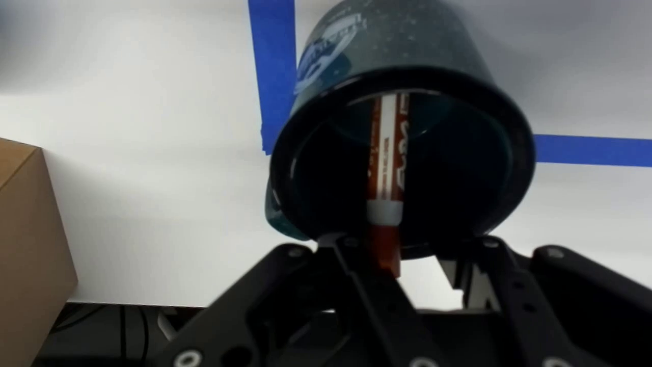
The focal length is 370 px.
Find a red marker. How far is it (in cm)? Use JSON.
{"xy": [385, 176], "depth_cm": 16.2}
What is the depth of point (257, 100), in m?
0.23
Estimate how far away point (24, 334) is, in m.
0.31
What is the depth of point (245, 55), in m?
0.21
